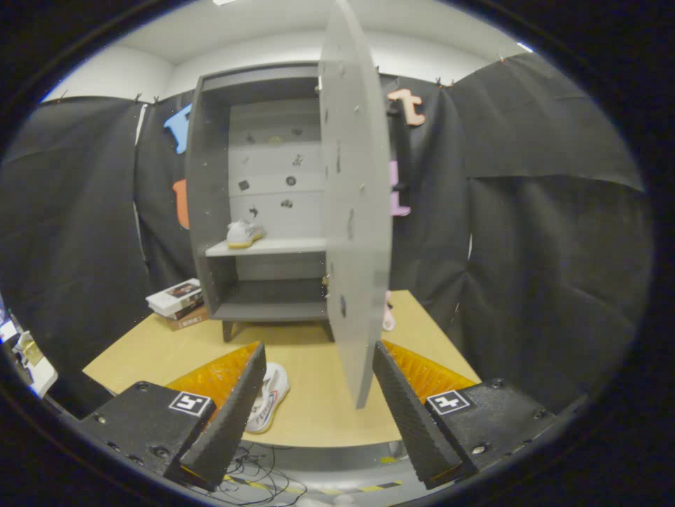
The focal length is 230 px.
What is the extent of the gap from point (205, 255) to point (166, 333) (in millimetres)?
421

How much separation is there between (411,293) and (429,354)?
2.129 ft

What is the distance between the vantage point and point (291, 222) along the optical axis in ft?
2.597

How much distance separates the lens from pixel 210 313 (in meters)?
0.567

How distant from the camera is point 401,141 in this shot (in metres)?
0.973

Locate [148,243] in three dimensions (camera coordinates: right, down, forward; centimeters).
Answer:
(-104.8, -6.6, 93.3)

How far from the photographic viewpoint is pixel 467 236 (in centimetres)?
108.5

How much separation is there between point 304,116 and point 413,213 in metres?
0.720

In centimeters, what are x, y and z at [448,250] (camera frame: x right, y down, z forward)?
(60.0, -2.1, 112.0)

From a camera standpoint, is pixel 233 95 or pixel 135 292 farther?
pixel 135 292

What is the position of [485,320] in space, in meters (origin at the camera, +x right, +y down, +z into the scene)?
(0.813, 0.406, 0.978)

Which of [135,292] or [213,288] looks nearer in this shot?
[213,288]

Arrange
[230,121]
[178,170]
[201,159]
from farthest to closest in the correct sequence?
[178,170] → [230,121] → [201,159]

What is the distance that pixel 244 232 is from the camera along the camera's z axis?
0.565 meters

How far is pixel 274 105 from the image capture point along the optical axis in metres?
0.659

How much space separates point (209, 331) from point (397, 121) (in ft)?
4.510

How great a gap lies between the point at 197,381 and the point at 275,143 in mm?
841

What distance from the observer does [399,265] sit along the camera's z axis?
115.8cm

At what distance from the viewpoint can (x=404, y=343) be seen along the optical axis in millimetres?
656

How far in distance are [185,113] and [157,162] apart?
1.222 feet

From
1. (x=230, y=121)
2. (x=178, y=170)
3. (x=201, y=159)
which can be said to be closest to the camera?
(x=201, y=159)

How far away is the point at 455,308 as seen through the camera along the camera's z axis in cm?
120.4

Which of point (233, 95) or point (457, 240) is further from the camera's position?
point (457, 240)
